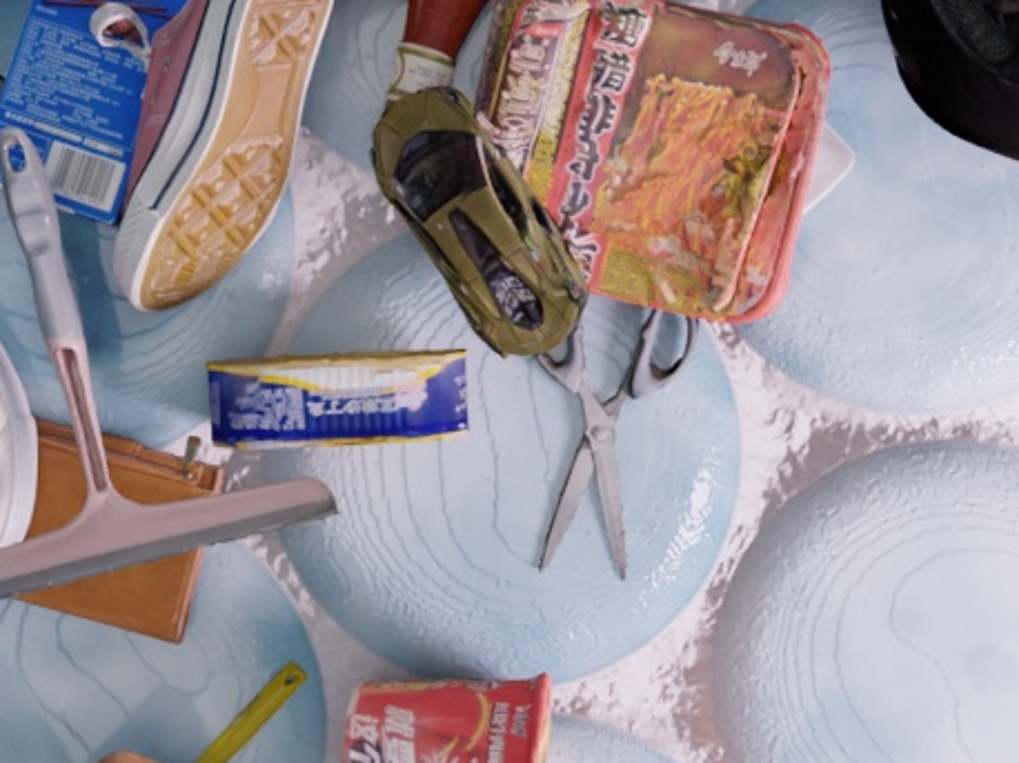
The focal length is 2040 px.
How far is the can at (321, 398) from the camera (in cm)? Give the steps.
Edges: (209, 404), (467, 395)
True size: about 14.5 cm
Apparent size = sqrt((467 - 209)^2 + (404 - 395)^2) = 258 px
Distance from the camera = focal length * true size / apparent size = 2040 * 14.5 / 258 = 114.7 cm
